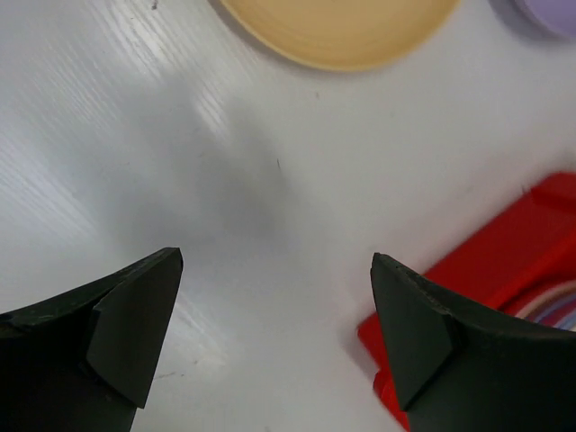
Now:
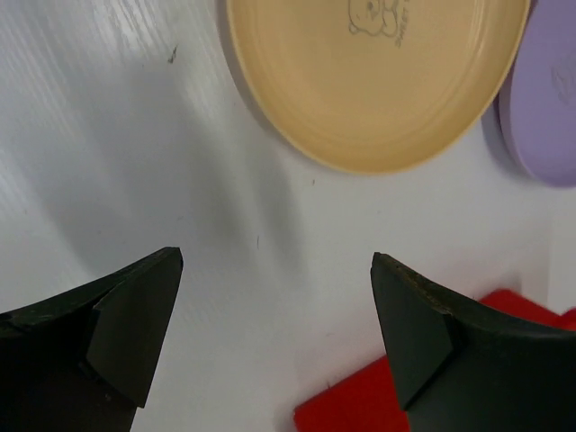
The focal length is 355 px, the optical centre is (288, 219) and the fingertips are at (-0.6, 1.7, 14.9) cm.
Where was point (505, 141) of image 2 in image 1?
[513, 4]
